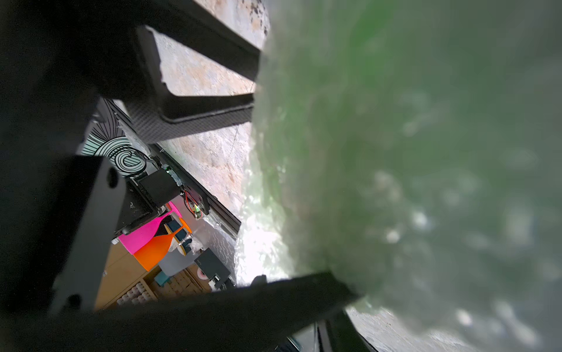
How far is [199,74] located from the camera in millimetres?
191

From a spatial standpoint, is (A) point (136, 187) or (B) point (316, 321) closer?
(B) point (316, 321)

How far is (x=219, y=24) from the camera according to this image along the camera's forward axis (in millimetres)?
74

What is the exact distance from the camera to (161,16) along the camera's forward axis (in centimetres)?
6.6

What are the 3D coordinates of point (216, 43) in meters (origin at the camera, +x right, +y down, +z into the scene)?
(-0.027, -0.047, 0.076)

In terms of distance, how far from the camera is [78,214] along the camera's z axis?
0.207ft

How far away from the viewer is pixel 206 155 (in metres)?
0.282

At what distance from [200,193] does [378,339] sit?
337mm

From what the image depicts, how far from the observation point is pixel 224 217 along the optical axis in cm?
37.3

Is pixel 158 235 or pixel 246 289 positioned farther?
pixel 158 235

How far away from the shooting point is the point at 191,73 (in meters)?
0.200

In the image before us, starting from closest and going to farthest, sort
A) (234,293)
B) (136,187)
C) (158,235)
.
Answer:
(234,293) → (136,187) → (158,235)

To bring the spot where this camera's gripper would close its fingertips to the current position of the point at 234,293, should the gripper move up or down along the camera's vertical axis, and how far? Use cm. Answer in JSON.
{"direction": "up", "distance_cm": 2.3}

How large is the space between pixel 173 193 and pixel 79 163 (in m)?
0.375

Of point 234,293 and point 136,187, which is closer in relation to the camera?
point 234,293

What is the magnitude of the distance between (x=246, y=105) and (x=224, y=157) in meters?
0.162

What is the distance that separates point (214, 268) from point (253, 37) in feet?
2.175

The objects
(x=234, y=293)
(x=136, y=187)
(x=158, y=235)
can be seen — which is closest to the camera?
(x=234, y=293)

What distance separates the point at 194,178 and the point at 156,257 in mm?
474

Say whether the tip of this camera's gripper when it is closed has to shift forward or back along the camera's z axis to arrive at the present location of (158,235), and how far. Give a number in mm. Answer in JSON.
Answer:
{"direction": "forward", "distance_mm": 594}

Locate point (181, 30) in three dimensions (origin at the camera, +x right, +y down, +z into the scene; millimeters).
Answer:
(-37, -48, 70)

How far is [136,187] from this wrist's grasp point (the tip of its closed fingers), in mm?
405

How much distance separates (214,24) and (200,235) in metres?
0.663

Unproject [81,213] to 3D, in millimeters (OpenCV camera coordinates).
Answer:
(-66, 12, 64)

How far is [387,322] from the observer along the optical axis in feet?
0.657

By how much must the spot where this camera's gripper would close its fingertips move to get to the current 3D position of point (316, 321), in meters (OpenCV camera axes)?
(0.008, -0.011, -0.039)

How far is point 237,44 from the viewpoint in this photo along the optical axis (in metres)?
0.078
